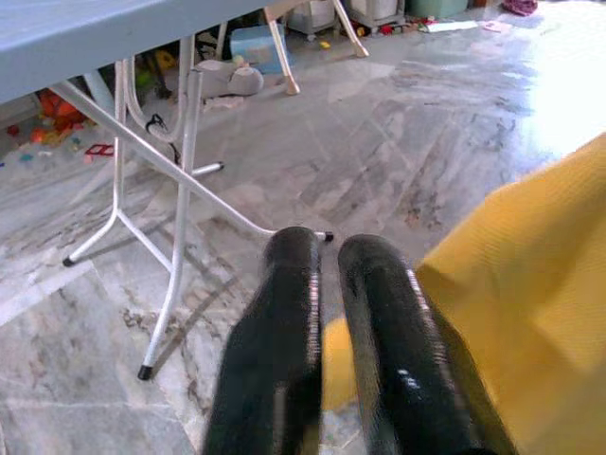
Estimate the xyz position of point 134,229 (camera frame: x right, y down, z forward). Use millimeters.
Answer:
(-449, 7, 998)

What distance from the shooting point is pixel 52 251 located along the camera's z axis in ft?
3.793

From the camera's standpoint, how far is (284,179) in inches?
52.33

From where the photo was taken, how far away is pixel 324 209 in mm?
1209

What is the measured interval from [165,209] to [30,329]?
1.614 feet

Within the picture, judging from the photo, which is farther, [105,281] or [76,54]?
[105,281]

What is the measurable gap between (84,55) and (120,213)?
0.718 m

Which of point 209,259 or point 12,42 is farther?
point 209,259

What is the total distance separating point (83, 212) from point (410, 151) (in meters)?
1.145

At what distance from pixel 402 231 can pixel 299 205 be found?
1.086 ft

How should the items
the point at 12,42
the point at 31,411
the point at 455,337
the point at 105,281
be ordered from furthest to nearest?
1. the point at 105,281
2. the point at 31,411
3. the point at 12,42
4. the point at 455,337

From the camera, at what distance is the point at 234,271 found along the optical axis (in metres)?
1.056

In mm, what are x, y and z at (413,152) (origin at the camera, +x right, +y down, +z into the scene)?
(379, -270, 1389)

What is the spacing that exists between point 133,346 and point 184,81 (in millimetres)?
616

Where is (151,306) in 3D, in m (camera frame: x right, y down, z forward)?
(-0.402, 0.204, 0.990)

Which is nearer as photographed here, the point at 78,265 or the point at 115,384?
the point at 115,384

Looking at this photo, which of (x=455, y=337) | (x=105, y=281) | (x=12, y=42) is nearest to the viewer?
(x=455, y=337)

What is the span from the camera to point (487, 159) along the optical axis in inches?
52.33

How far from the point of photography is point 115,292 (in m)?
1.031

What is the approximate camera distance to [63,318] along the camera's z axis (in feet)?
3.223

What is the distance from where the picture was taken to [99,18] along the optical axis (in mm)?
397

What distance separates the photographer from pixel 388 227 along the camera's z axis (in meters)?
1.133

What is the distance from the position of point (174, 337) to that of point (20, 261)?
59.8cm
